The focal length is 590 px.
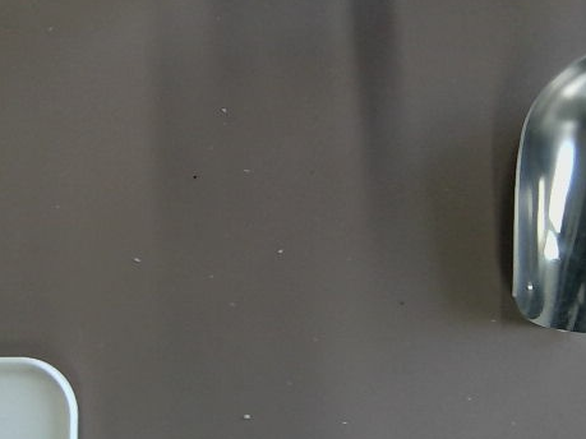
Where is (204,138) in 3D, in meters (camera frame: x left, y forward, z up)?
(0.053, 0.353, 0.049)

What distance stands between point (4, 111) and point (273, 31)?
0.575 ft

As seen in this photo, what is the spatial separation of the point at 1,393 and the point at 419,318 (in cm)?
24.8

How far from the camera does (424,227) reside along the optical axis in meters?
0.340

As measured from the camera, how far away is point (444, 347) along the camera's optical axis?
0.332 meters

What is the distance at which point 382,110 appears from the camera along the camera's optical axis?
1.146 ft

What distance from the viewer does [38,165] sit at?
357 millimetres

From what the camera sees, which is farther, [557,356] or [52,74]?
[52,74]

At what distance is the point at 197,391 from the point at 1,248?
5.83 inches

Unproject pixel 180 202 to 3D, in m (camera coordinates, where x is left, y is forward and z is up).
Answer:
(0.067, 0.350, 0.010)

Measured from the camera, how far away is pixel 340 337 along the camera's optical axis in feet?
1.102

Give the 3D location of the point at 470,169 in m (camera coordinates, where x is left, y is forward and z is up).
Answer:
(-0.101, 0.342, 0.029)

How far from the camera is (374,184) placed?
0.344m

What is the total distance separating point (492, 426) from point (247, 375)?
13.7cm

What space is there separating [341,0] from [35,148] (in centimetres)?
20.8

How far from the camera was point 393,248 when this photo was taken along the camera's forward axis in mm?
340

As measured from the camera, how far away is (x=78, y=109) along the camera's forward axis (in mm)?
360

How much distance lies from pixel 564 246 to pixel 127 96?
10.37 inches

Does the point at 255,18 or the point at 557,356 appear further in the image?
the point at 255,18

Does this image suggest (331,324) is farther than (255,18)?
No

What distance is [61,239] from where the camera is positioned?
351 millimetres
